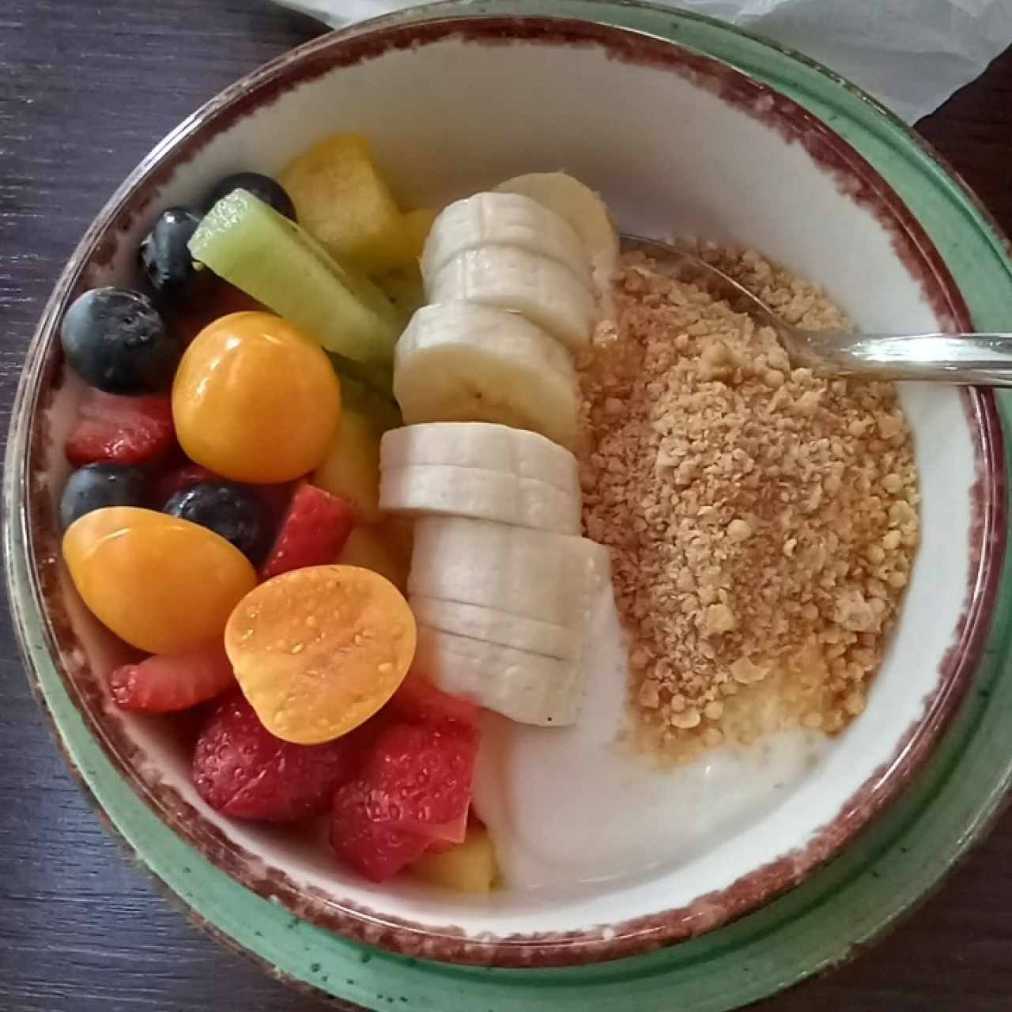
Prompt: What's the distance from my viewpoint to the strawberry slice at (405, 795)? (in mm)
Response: 291 mm.

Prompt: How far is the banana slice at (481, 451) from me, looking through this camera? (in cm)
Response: 30.7 cm.

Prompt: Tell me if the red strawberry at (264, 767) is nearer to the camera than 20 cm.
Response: No.

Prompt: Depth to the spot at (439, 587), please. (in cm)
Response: 30.6 cm.

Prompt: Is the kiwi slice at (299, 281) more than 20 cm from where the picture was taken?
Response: Yes.

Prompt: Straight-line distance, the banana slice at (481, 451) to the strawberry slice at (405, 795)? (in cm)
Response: 5.9 cm.

